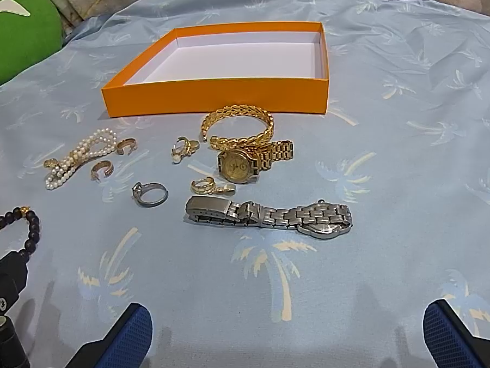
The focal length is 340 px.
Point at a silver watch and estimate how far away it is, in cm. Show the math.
Location: (324, 219)
Edge pixels: (188, 201), (352, 223)
Apparent span = sqrt((352 - 188)^2 + (223 - 201)^2) = 165 px
Physical span: about 9.2 cm
Depth = focal length * physical span / apparent span = 340 * 9.2 / 165 = 19.0 cm
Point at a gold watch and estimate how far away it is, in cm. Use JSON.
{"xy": [239, 165], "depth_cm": 20.7}
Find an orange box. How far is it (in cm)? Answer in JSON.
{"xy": [273, 66], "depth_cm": 35.2}
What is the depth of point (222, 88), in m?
0.26
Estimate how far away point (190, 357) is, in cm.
13.0
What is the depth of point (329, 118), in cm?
27.0
